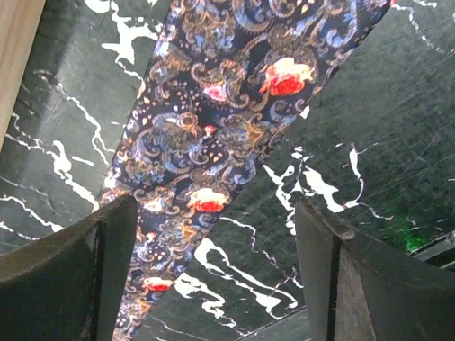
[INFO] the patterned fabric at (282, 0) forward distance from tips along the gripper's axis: 63 millimetres
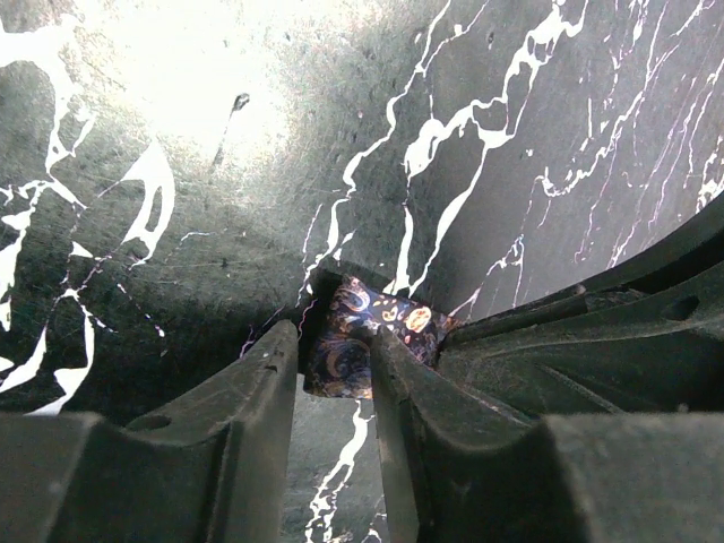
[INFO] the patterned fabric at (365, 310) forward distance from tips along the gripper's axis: 7 millimetres
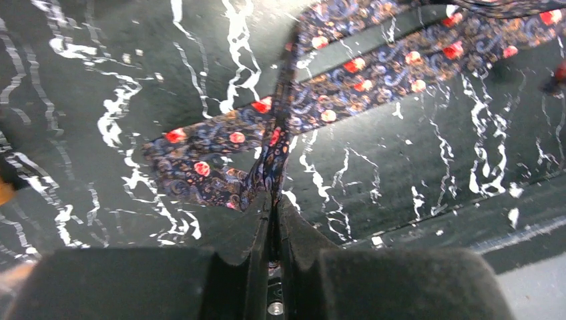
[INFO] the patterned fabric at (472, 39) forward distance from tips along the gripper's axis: 163 millimetres
